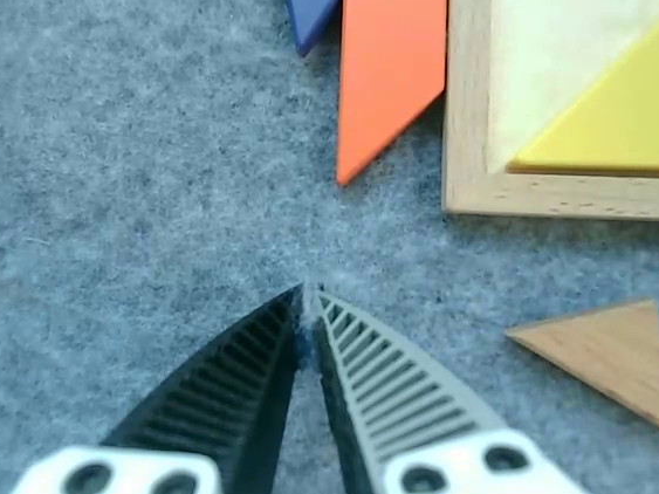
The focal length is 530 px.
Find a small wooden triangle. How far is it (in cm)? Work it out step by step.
Position in the image: (615, 349)
Endpoints: (598, 389), (651, 300)
Span in pixels = √((651 − 598)² + (389 − 300)²) = 104 px
Physical span ≈ 2.3 cm
Depth = focal length × physical span / span in pixels = 530 × 2.3 / 104 = 11.7 cm
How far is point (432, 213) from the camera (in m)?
0.130
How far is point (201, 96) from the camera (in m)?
0.135
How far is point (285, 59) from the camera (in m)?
0.135
